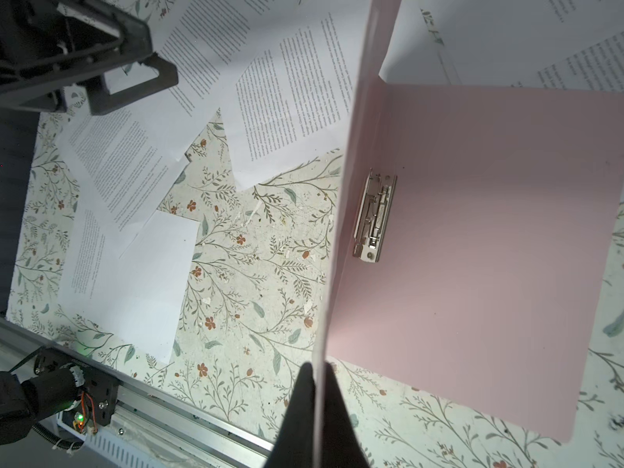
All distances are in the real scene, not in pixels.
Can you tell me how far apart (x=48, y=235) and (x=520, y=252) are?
0.788 metres

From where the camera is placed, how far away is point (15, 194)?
23.16 inches

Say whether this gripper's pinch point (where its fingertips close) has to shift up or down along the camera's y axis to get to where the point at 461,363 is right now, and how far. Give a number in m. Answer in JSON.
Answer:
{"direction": "down", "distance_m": 0.076}

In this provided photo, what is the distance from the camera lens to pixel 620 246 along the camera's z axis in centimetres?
23.1

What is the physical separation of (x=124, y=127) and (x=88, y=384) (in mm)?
420

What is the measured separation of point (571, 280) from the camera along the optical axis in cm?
24.0

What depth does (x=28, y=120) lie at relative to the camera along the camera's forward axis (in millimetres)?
587

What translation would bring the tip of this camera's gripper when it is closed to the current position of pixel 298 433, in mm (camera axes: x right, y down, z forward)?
(-5, -4, -31)

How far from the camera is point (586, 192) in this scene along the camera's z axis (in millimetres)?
239

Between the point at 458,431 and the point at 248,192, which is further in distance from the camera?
the point at 248,192

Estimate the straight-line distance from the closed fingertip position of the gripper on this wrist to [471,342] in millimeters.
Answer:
242

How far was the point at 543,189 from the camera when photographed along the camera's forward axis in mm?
251

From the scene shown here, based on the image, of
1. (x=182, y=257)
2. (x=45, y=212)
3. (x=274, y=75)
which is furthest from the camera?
(x=45, y=212)

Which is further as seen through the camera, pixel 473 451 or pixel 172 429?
pixel 172 429

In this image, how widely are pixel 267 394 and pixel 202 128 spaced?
0.376 m

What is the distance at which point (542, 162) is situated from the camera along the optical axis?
0.828 ft

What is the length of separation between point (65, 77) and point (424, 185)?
0.975 feet

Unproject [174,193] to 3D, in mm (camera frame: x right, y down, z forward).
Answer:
(-220, -62, 426)

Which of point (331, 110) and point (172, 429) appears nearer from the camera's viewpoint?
point (331, 110)

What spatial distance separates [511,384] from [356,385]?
155mm

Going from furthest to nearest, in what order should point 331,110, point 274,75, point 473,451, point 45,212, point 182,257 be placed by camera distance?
point 45,212, point 182,257, point 274,75, point 331,110, point 473,451

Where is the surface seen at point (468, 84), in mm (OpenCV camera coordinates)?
(174, -155, 282)

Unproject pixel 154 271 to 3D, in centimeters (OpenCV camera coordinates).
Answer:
(-25.3, 5.6, 43.0)

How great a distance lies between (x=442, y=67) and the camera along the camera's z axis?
0.963ft

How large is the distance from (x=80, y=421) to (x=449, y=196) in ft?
2.158

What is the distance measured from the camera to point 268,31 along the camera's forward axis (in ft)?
1.247

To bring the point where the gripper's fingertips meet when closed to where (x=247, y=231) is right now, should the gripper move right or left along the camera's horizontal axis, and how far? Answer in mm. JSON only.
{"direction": "left", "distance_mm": 92}
